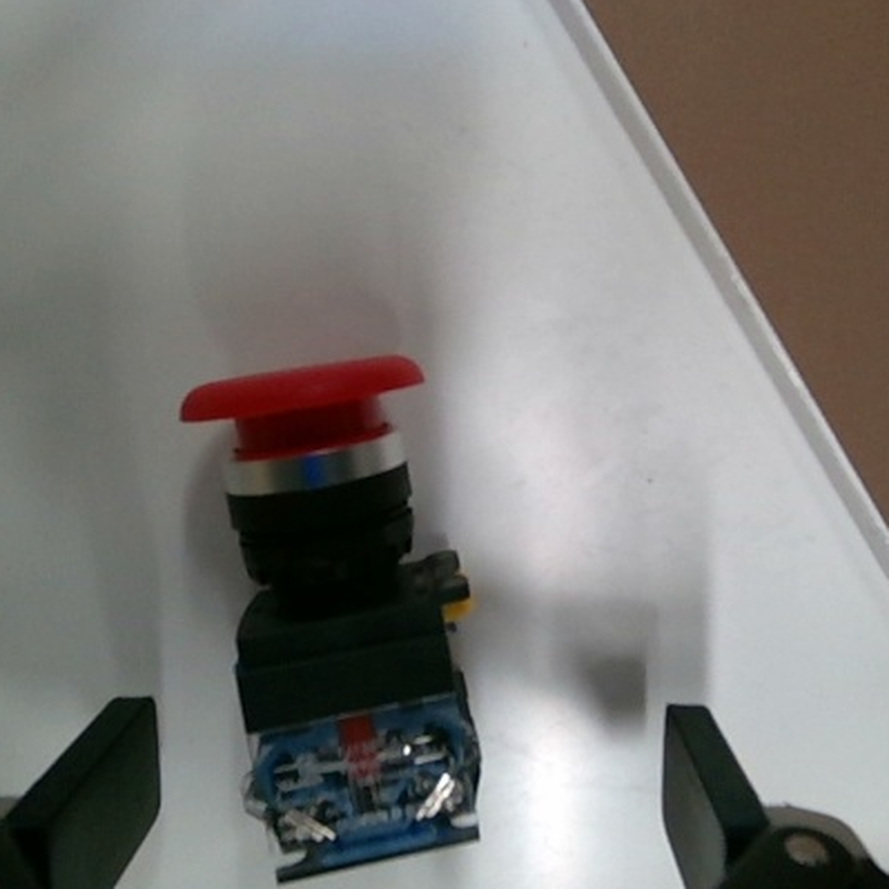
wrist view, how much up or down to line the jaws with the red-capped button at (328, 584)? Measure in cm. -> Up: 3.5 cm.
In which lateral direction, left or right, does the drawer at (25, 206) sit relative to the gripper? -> Left.
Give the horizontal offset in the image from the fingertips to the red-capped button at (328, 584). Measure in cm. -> Left: 1.3 cm.
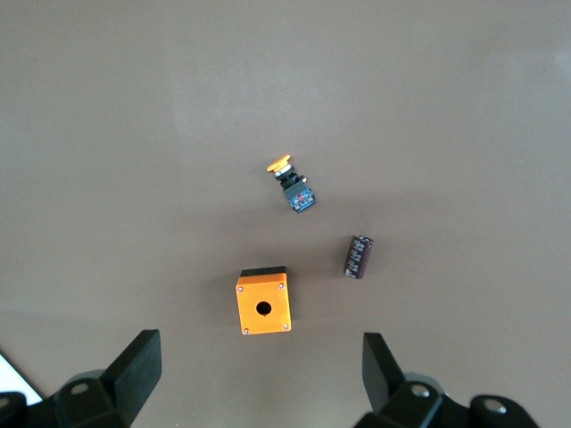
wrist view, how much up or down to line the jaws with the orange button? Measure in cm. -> Up: 6.8 cm.
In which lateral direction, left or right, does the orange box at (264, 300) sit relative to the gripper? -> Left.
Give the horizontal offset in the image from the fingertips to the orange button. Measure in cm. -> Right: 1.9 cm.
